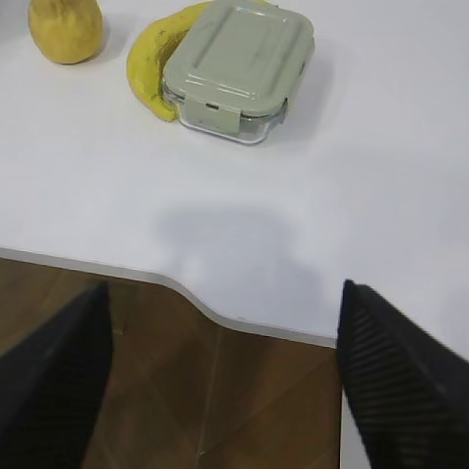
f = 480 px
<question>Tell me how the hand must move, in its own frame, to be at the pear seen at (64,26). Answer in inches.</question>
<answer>Left: 5.2 inches, up: 1.9 inches, forward: 14.1 inches.</answer>
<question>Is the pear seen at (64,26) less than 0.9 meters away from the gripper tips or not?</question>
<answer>Yes.</answer>
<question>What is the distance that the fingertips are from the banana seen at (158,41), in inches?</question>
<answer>14.5 inches.</answer>
